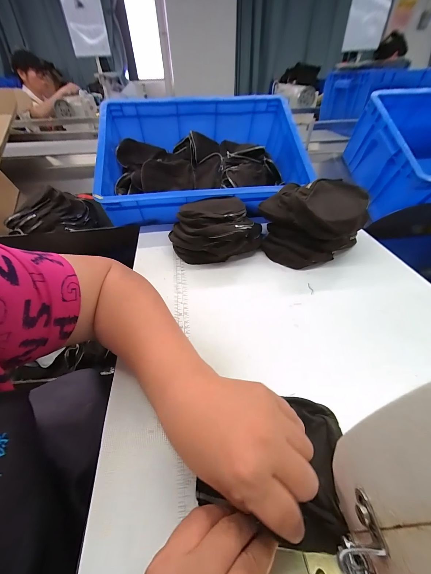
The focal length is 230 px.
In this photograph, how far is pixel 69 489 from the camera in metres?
0.282

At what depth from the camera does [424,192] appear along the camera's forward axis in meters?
0.646

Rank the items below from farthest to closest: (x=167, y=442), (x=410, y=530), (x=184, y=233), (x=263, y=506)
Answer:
(x=184, y=233), (x=167, y=442), (x=263, y=506), (x=410, y=530)

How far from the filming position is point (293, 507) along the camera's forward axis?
0.153 metres

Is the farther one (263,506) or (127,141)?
(127,141)

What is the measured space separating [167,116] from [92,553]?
0.872 m

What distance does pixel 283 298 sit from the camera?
39.4 cm

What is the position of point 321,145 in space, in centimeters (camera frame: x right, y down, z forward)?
(46.8, -62.7, 103.1)

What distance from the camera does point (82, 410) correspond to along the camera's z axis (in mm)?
369

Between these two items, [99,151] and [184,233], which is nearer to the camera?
[184,233]

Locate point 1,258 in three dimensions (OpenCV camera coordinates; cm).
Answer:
(-19.1, -2.6, 20.8)

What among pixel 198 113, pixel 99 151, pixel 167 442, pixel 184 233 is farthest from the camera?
pixel 198 113

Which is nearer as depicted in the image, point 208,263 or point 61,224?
point 208,263

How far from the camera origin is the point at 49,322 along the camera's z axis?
23.5 cm

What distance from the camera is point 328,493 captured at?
0.666ft

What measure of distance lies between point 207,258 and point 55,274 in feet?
0.854

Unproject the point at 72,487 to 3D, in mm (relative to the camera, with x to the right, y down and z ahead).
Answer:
(-174, 244, 283)

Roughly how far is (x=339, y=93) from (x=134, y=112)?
3.022 ft

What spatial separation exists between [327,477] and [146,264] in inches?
16.42

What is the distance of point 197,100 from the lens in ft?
2.184

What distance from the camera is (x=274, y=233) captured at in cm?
49.7

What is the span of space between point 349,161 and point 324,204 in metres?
0.577

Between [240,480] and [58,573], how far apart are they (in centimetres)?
30.3
